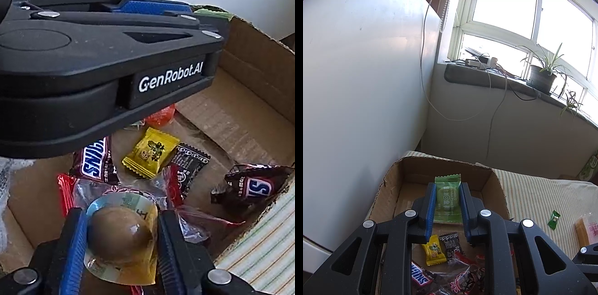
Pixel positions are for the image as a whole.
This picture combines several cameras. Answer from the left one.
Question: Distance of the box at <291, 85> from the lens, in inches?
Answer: 9.5 inches

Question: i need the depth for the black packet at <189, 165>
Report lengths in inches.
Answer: 8.9 inches

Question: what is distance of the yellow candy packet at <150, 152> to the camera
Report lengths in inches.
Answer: 9.1 inches

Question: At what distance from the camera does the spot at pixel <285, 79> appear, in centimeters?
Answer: 24.5 centimeters

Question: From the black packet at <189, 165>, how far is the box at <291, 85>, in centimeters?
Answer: 11.6 centimeters

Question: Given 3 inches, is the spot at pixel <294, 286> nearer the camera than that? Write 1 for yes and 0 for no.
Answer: 0

